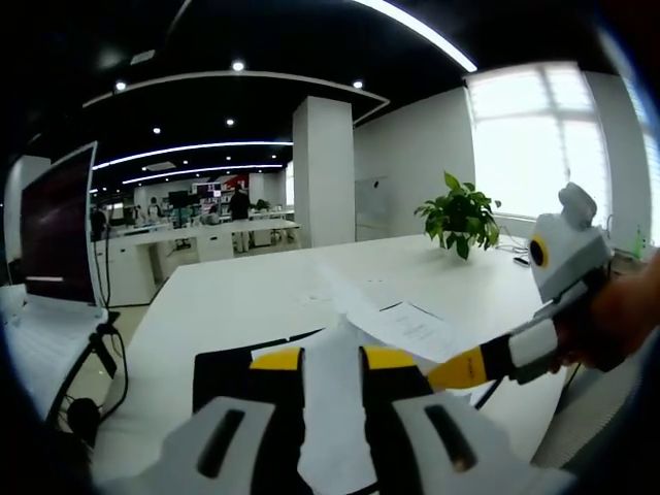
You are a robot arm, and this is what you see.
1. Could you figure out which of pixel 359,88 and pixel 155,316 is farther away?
pixel 359,88
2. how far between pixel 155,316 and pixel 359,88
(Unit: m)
3.29
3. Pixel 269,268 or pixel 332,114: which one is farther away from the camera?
pixel 332,114
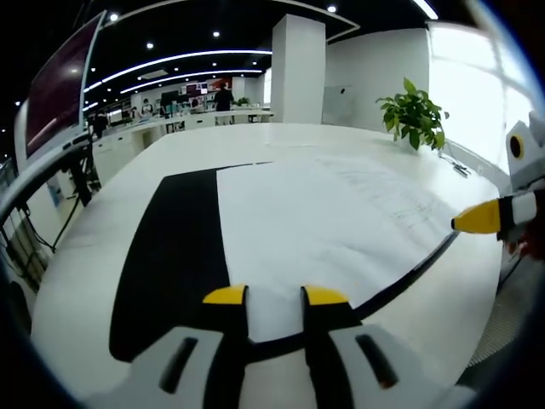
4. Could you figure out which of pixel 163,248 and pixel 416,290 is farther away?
pixel 163,248
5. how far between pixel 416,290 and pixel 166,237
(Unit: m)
0.25
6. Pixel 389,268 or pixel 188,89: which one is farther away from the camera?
pixel 188,89
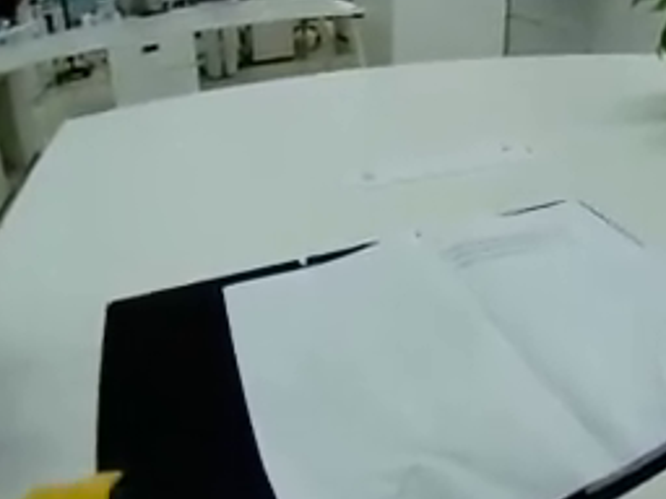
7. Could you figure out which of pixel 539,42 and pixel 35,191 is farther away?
pixel 539,42
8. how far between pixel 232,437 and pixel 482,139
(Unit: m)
0.56
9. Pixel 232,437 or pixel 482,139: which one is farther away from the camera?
pixel 482,139
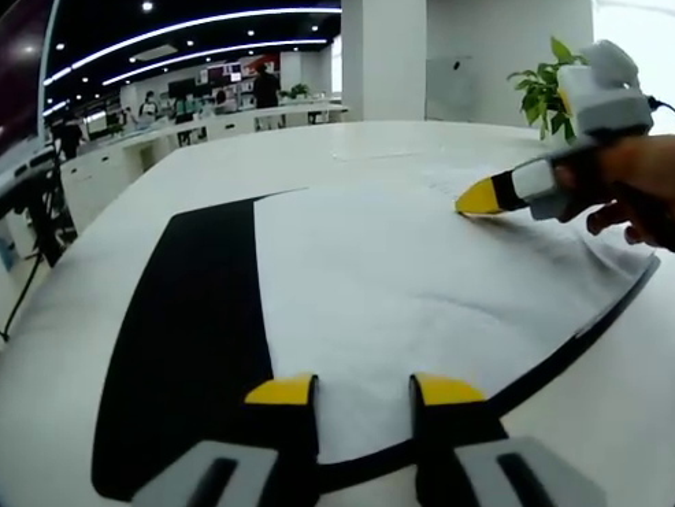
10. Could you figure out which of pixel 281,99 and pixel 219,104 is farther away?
pixel 281,99
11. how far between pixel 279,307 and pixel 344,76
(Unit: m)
3.20
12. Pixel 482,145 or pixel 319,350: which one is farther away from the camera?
pixel 482,145
